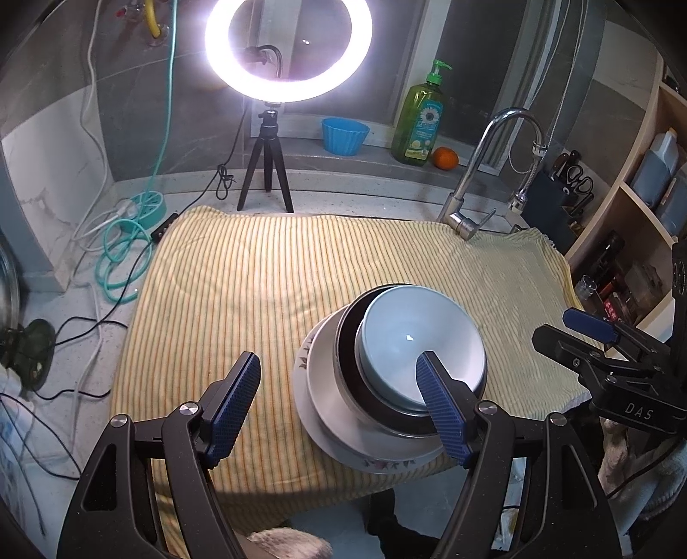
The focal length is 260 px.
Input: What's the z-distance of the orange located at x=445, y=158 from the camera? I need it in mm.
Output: about 600 mm
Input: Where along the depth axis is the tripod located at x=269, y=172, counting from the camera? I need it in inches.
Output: about 20.0 in
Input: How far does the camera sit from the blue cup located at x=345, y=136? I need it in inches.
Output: about 20.1 in
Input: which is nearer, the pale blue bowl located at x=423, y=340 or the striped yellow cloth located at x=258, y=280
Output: the pale blue bowl
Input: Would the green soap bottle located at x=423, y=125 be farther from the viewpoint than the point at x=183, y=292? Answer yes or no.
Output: yes
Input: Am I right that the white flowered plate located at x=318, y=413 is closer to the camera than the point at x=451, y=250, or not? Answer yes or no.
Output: yes
